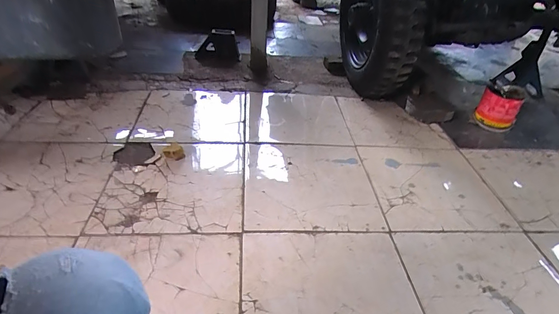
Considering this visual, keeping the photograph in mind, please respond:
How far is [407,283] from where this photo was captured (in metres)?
0.81

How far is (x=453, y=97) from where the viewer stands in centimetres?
158.5

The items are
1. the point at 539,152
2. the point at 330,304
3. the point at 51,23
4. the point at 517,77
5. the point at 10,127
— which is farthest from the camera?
the point at 517,77

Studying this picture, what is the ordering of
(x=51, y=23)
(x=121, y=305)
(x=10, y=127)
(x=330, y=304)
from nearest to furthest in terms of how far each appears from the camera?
(x=121, y=305) → (x=51, y=23) → (x=330, y=304) → (x=10, y=127)

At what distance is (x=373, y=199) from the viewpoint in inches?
40.65

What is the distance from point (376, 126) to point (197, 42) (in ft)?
3.23

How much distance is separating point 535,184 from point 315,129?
0.77m

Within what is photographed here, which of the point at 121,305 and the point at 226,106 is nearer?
the point at 121,305

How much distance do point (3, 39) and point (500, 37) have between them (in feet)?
4.26

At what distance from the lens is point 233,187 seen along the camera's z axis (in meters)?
1.02

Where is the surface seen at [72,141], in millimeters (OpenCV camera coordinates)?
(-693, -52, 1151)

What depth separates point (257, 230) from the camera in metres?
0.91

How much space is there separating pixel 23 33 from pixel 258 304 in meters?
0.64

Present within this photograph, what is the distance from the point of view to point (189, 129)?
1242 mm

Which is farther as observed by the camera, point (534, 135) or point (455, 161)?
point (534, 135)

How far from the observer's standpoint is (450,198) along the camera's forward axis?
3.502ft

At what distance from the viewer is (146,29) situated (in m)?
1.71

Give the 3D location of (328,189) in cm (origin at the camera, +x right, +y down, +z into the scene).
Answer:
(15.2, 9.9, 105.9)

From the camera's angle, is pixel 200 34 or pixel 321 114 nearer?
pixel 321 114

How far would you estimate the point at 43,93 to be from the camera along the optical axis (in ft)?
4.35

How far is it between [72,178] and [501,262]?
47.06 inches

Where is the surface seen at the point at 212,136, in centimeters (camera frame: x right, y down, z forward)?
(-25.6, -7.9, 131.5)

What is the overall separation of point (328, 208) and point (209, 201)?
0.34m
